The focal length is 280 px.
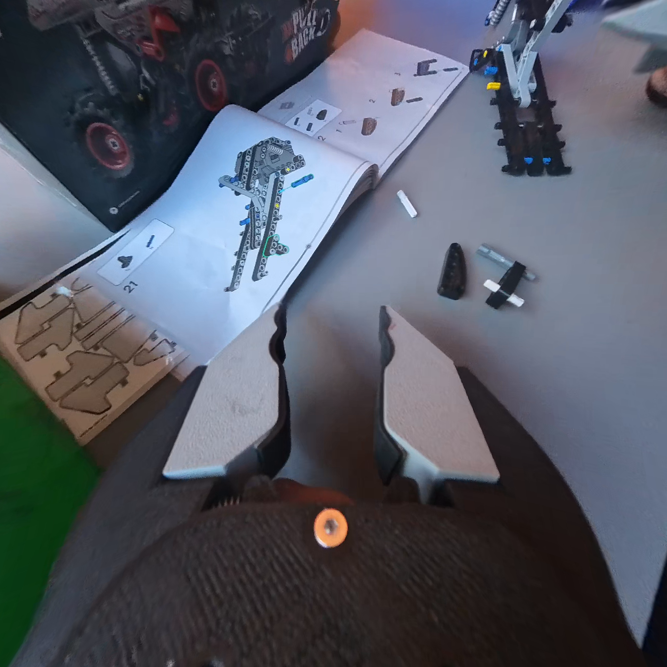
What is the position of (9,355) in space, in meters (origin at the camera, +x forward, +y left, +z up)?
(0.163, 0.189, -0.013)

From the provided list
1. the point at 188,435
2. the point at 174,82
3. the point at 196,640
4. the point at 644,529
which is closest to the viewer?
the point at 196,640

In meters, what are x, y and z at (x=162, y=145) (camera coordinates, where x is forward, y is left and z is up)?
(0.193, 0.118, 0.129)

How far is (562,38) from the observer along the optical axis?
11.91 inches

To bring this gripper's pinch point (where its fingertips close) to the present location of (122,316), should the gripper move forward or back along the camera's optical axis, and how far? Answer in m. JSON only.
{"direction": "forward", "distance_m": 0.021}

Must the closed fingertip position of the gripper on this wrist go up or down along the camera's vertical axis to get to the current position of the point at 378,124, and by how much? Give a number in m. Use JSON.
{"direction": "up", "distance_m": 0.166}

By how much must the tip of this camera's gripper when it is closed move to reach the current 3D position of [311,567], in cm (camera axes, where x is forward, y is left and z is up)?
(-10.7, 0.3, -5.3)

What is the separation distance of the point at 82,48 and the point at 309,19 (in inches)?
7.41

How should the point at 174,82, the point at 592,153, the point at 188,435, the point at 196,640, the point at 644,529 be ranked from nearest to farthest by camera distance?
the point at 196,640 < the point at 188,435 < the point at 644,529 < the point at 174,82 < the point at 592,153

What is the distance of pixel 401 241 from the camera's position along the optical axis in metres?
0.200

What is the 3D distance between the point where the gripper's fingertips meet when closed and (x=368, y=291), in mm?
42

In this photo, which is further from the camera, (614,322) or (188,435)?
(614,322)

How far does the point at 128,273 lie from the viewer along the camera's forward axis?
0.604ft

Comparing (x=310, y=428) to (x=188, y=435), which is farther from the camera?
(x=310, y=428)

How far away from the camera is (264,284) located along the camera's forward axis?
173 mm

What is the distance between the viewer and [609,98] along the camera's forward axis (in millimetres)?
265

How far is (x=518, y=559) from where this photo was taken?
0.047 meters

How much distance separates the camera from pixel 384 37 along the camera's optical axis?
296 millimetres

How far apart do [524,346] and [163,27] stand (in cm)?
28.2

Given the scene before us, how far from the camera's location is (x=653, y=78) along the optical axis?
0.793 ft

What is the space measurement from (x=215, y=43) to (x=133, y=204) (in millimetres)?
119

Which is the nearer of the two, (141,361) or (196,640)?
(196,640)

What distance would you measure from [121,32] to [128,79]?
19 mm

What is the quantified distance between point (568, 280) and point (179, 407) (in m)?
0.238

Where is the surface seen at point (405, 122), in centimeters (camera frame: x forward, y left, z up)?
(24.5, -6.3, 18.4)

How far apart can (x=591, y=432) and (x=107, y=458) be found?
0.851ft

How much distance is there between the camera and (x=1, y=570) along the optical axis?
3.48 inches
